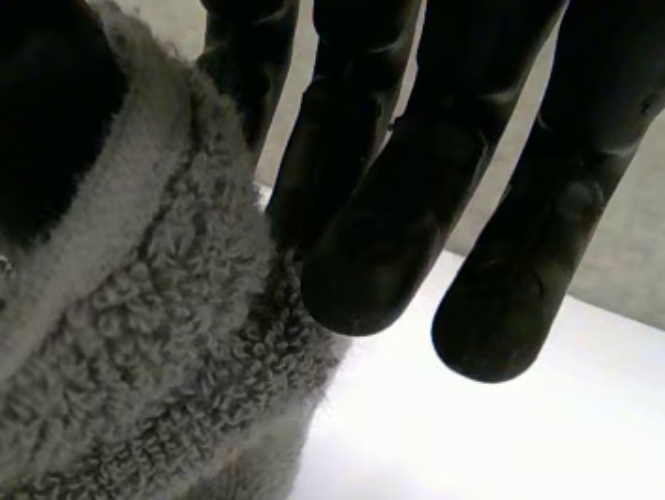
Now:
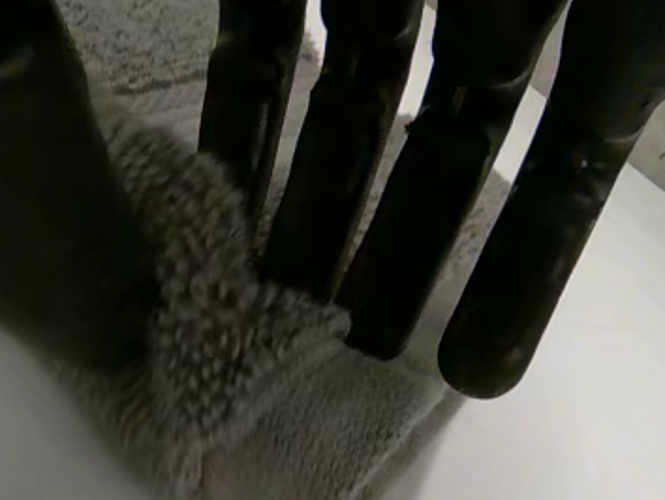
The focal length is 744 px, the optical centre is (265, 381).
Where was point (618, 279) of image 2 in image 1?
out of view
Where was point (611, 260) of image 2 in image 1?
out of view
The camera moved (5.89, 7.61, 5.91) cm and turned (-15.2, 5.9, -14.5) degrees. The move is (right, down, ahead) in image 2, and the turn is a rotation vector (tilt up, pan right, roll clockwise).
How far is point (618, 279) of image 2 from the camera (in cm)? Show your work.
Same point in image 1: out of view, so can't triangulate
Depth ≈ 42.8 cm
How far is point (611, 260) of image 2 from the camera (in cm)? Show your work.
Same point in image 1: out of view, so can't triangulate
Depth ≈ 43.8 cm
